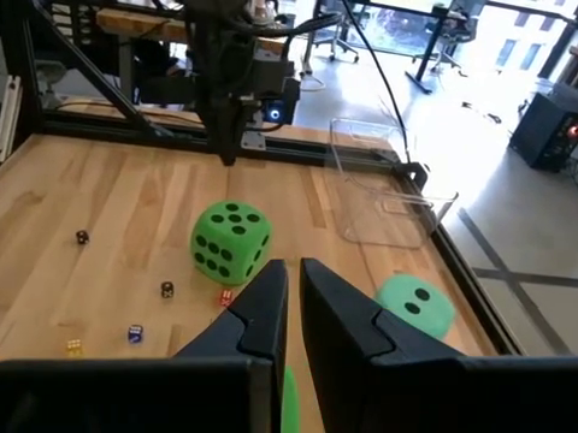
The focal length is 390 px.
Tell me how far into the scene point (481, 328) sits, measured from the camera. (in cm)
The distance from the camera to point (481, 328) is 53.5 centimetres.
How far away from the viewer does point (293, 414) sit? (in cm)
From the viewpoint of this photo, point (293, 414) is 33.2 centimetres away.
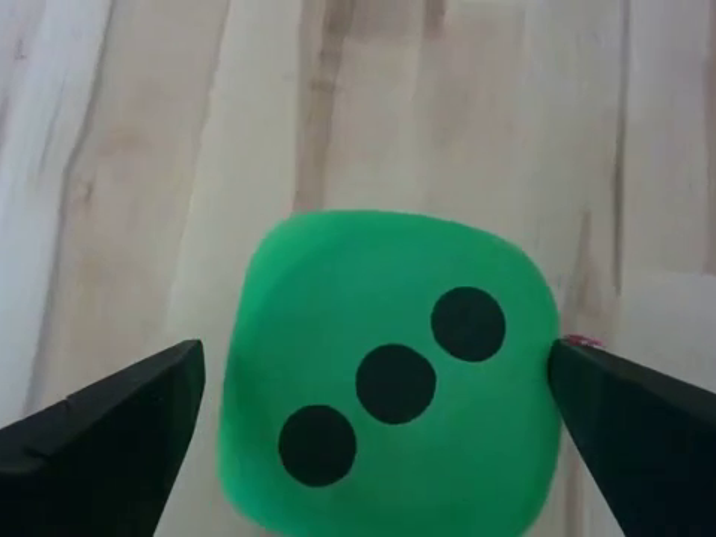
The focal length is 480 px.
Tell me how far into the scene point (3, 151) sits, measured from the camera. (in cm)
The distance from the camera to point (3, 151) is 20.4 centimetres.
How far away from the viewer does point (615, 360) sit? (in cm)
From the viewpoint of this photo, point (615, 360) is 9.5 centimetres away.
